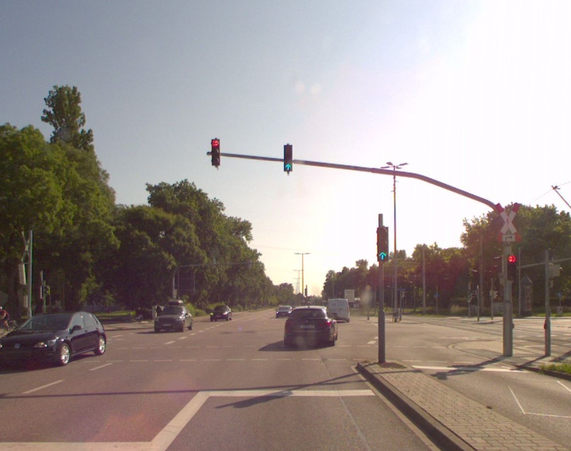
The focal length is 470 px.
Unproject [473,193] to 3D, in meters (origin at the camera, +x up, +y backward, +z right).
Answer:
(0.93, -15.45, 5.88)

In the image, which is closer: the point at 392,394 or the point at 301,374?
the point at 392,394

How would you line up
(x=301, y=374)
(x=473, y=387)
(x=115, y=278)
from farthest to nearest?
1. (x=115, y=278)
2. (x=301, y=374)
3. (x=473, y=387)

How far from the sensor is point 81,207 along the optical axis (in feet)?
150

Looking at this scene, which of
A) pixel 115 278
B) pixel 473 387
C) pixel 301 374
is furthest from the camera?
pixel 115 278

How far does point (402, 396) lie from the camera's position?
6.74 m

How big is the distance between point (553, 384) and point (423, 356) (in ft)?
16.0

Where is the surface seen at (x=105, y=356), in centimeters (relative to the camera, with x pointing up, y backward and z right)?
(-394, -1370, -551)

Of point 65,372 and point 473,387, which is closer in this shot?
point 473,387

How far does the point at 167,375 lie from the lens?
9786 mm

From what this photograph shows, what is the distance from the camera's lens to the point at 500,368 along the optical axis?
1140 cm

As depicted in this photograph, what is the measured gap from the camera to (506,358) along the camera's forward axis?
13.6 meters

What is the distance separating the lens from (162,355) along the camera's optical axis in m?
13.9

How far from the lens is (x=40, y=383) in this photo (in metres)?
8.97

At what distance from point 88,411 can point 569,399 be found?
24.5 feet

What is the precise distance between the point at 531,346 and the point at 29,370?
17.4 meters

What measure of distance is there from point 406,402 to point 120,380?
5.77 m

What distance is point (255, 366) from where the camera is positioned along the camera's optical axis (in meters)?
11.1

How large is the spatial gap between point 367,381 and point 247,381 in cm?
234

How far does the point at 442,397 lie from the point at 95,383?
654 cm

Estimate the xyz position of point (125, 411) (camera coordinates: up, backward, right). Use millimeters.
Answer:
(-2621, -6356, -2309)

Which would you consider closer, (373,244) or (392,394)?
(392,394)

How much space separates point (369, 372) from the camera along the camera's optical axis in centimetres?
943
